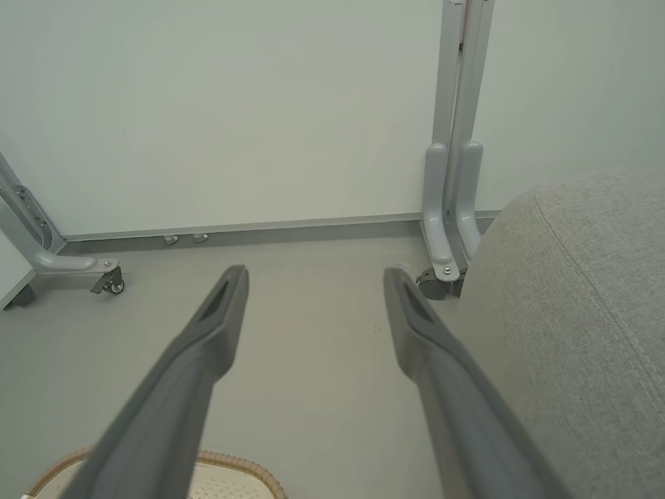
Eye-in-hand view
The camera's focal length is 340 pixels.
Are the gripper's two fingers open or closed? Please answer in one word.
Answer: Open
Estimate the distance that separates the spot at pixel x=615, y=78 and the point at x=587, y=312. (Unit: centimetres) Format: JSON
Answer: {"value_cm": 56.9}
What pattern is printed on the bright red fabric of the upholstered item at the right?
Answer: The fabric is plain grey.
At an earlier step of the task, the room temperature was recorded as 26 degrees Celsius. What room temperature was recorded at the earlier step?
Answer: The recorded room temperature was 26 degrees Celsius.
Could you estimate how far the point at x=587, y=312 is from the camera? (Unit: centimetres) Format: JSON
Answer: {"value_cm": 24.7}
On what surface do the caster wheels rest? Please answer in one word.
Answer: Floor
